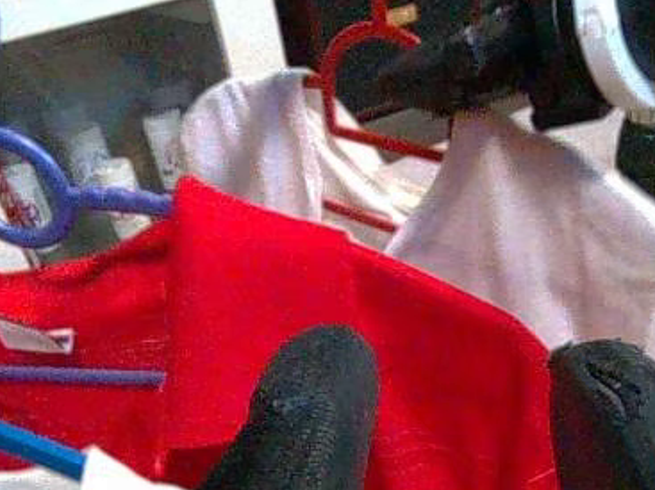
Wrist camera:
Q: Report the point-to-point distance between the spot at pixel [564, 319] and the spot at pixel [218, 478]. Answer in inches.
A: ~10 inches
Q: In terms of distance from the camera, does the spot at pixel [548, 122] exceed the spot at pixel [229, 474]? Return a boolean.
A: True
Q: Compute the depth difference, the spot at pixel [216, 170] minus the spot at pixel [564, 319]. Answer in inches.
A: It's 4 inches farther away.
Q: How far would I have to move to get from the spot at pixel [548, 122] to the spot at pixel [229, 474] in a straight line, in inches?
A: Just about 9 inches.
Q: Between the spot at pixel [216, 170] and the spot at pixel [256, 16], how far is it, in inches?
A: About 17 inches.
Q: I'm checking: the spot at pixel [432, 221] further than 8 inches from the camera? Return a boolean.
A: True
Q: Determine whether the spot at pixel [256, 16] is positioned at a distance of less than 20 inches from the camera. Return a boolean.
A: False
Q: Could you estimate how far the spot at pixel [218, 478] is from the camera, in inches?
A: Its depth is about 3 inches.
